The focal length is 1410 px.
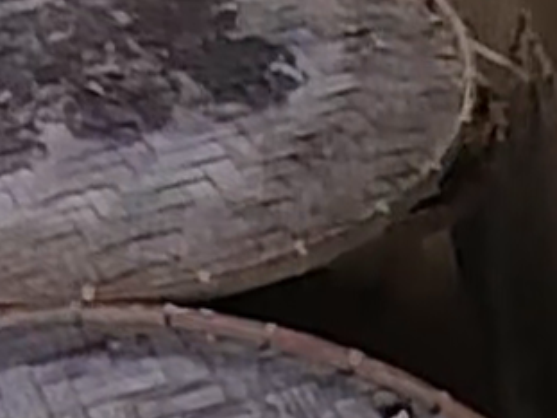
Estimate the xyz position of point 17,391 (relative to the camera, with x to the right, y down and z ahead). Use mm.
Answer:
(-168, 118, 901)

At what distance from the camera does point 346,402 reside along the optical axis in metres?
0.92

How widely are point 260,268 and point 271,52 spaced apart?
0.27 metres

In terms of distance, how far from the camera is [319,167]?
1104mm

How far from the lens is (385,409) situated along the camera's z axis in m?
0.91

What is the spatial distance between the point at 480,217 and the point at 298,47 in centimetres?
21.4

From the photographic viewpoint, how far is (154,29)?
4.002 feet

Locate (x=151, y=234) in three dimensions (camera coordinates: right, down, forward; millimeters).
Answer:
(-91, 18, 1009)

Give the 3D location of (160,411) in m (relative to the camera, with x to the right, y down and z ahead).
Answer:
(-0.076, 0.129, 0.895)

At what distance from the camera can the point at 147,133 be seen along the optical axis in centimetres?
110.8

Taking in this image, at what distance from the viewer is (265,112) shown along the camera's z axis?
113.3cm

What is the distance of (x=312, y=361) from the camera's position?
0.93 metres

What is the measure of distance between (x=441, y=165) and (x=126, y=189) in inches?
9.95

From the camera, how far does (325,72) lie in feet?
3.94

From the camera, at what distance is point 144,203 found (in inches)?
40.94
